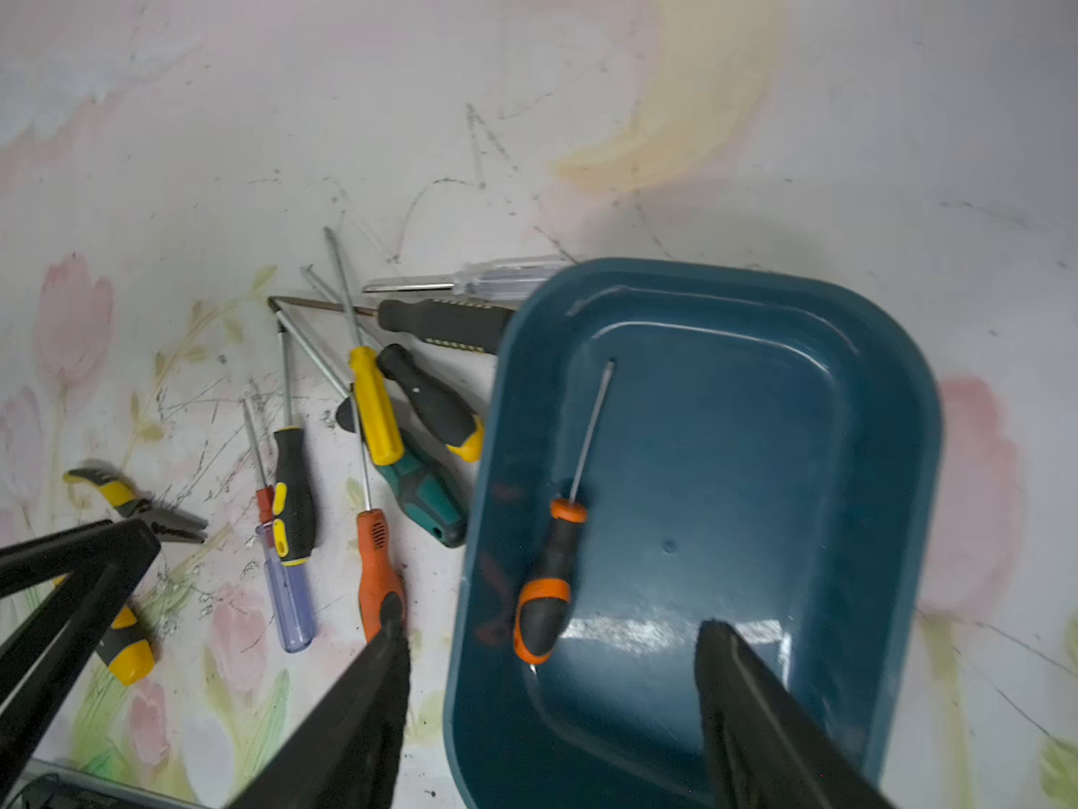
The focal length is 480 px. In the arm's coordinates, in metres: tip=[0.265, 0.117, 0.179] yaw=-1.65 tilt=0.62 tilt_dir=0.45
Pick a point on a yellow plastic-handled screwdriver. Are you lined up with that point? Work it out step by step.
Yellow plastic-handled screwdriver: pixel (369, 383)
Spot straight below the gripper: (658, 501)
Offset right in the picture ≈ -0.158 m
Offset up in the picture ≈ 0.057 m
Picture right, in the arm's axes = (cos(yaw), sin(yaw)) = (cos(-1.65), sin(-1.65)) = (-0.079, -0.997)
Picture up, in the arm's axes = (-sin(yaw), cos(yaw)) = (0.997, -0.079)
Move = offset right × picture right + offset up × picture up = -0.158 × (-0.079, -0.997) + 0.057 × (0.997, -0.079) = (0.069, 0.153) m
New position = tip + move = (0.265, 0.117) + (0.069, 0.153) = (0.334, 0.270) m
Distance to move = √(0.069² + 0.153²) = 0.168 m
Lined up (within 0.02 m)? 0.168 ≥ 0.02, so no
